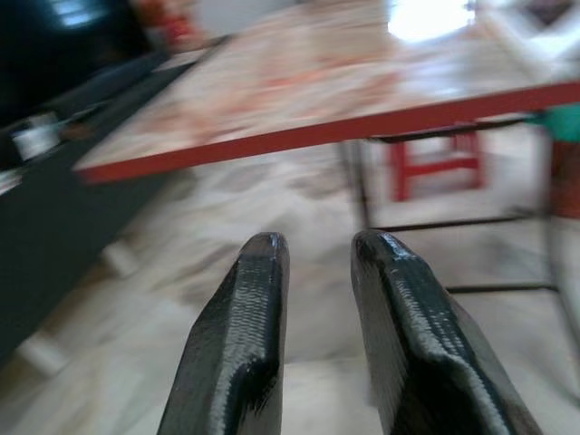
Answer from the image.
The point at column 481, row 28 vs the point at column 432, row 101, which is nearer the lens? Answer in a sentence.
Between the point at column 481, row 28 and the point at column 432, row 101, the one that comes first in depth is the point at column 432, row 101.
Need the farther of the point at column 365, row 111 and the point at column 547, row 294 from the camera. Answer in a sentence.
Checking the point at column 365, row 111 against the point at column 547, row 294, the farther from the camera turns out to be the point at column 547, row 294.
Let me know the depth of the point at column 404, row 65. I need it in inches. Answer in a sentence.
The z-distance from the camera to the point at column 404, row 65 is 13.8 inches.
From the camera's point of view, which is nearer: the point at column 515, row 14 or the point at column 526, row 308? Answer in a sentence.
In the depth comparison of the point at column 515, row 14 and the point at column 526, row 308, the closer one is the point at column 515, row 14.
